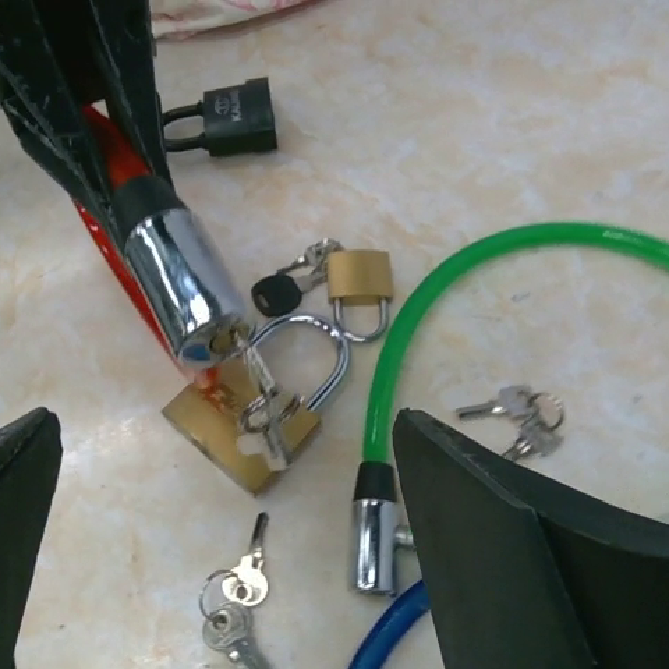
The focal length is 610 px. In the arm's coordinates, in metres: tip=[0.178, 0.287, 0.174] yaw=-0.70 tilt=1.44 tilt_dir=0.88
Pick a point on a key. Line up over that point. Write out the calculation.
Key: pixel (226, 630)
Where the gripper would land: (263, 566)
Gap right in the image ≈ -0.017 m
Gap up in the image ≈ -0.028 m
Image right, in the arm's axes = (cos(yaw), sin(yaw)) = (cos(-0.70), sin(-0.70)) = (0.765, -0.644)
Image up, in the arm's axes = (-sin(yaw), cos(yaw)) = (0.644, 0.765)
Move = gap right · image right + gap up · image up = -0.017 · (0.765, -0.644) + (-0.028) · (0.644, 0.765) = (-0.031, -0.010) m
Target = tip + move = (0.178, 0.287) + (-0.031, -0.010) = (0.147, 0.277) m
Length of the move = √((-0.031)² + (-0.010)²) = 0.033 m
Lined up before the move (within 0.02 m)? 0.033 ≥ 0.02, so no
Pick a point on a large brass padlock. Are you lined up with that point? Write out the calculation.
Large brass padlock: pixel (206, 411)
Where the gripper would land: (263, 566)
Gap right in the image ≈ -0.027 m
Gap up in the image ≈ 0.073 m
Image right, in the arm's axes = (cos(yaw), sin(yaw)) = (cos(-0.70), sin(-0.70)) = (0.765, -0.644)
Image up, in the arm's axes = (-sin(yaw), cos(yaw)) = (0.644, 0.765)
Move = gap right · image right + gap up · image up = -0.027 · (0.765, -0.644) + 0.073 · (0.644, 0.765) = (0.026, 0.073) m
Target = tip + move = (0.178, 0.287) + (0.026, 0.073) = (0.204, 0.360) m
Length of the move = √(0.026² + 0.073²) = 0.077 m
Lined up (within 0.02 m)? 0.077 ≥ 0.02, so no
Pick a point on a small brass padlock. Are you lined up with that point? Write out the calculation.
Small brass padlock: pixel (358, 268)
Where the gripper would land: (263, 566)
Gap right in the image ≈ 0.058 m
Gap up in the image ≈ 0.160 m
Image right, in the arm's axes = (cos(yaw), sin(yaw)) = (cos(-0.70), sin(-0.70)) = (0.765, -0.644)
Image up, in the arm's axes = (-sin(yaw), cos(yaw)) = (0.644, 0.765)
Move = gap right · image right + gap up · image up = 0.058 · (0.765, -0.644) + 0.160 · (0.644, 0.765) = (0.147, 0.085) m
Target = tip + move = (0.178, 0.287) + (0.147, 0.085) = (0.325, 0.372) m
Length of the move = √(0.147² + 0.085²) = 0.170 m
Lined up (within 0.02 m)? 0.170 ≥ 0.02, so no
